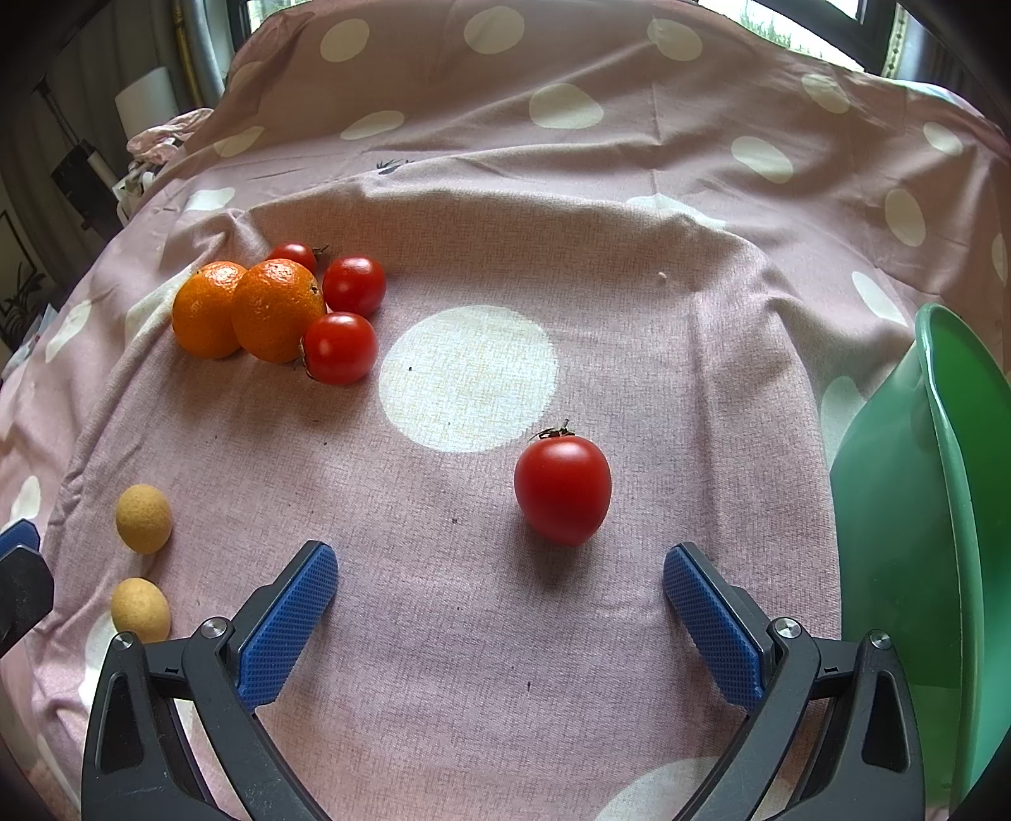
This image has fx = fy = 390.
is the lone red tomato at (563, 490) thinner than 0.48 in across
Yes or no?
No

